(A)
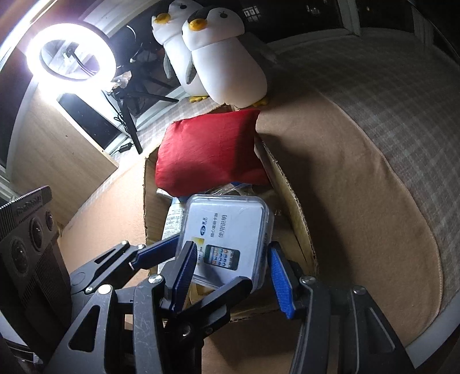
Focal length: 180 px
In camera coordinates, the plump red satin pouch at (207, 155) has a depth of 6 in.
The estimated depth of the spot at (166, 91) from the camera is 18 in.
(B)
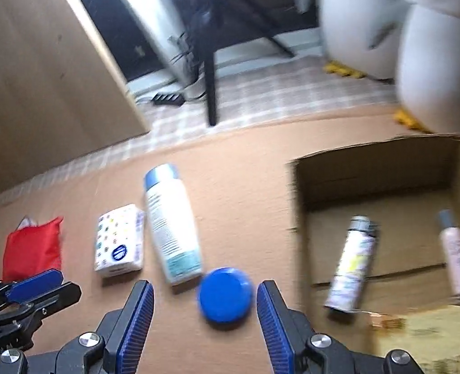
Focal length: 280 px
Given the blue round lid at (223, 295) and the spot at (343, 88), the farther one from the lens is the spot at (343, 88).
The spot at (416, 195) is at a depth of 9 in.
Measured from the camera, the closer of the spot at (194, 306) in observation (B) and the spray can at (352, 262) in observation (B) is the spray can at (352, 262) in observation (B).
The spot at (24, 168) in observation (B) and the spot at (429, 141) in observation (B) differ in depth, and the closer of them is the spot at (429, 141) in observation (B).
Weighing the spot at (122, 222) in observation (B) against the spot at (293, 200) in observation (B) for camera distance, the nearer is the spot at (293, 200) in observation (B).
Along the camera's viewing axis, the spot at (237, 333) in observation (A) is 7 in out.
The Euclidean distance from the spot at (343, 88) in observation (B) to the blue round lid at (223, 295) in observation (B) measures 12 in.
